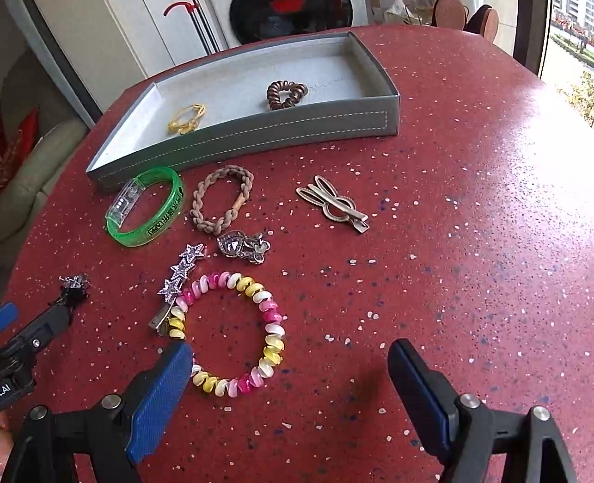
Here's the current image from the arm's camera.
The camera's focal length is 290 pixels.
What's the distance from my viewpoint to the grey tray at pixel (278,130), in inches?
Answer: 7.9 inches
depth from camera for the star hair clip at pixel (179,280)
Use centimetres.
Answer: 15.7 centimetres
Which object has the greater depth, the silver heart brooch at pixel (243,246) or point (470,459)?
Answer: the silver heart brooch at pixel (243,246)
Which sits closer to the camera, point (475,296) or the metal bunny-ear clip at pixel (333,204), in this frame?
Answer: point (475,296)
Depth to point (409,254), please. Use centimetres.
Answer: 14.7 centimetres
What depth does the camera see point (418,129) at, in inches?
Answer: 8.1 inches
